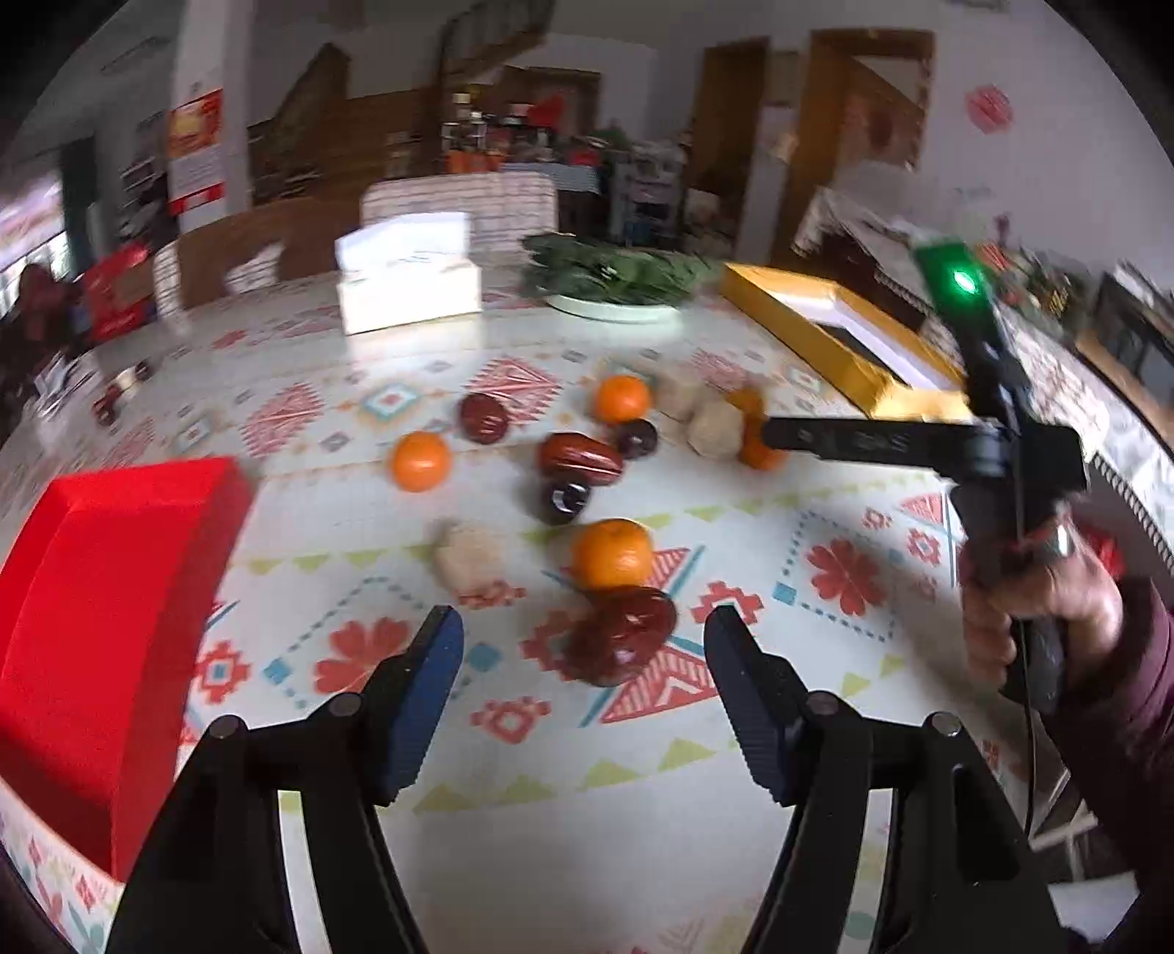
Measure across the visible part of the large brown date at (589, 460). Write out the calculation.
True span ≈ 4.6 cm
Opposite edges: (538, 449), (623, 468)
Span in pixels = √((623 − 538)² + (468 − 449)²) = 87 px
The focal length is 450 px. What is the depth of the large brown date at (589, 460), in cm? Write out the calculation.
Depth = focal length × true span / span in pixels = 450 × 4.6 / 87 = 23.8 cm
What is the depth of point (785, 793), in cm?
6.0
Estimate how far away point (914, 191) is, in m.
0.982
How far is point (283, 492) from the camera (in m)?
0.226
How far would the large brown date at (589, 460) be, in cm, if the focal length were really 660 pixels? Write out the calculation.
Depth = focal length × true span / span in pixels = 660 × 4.6 / 87 = 34.9 cm
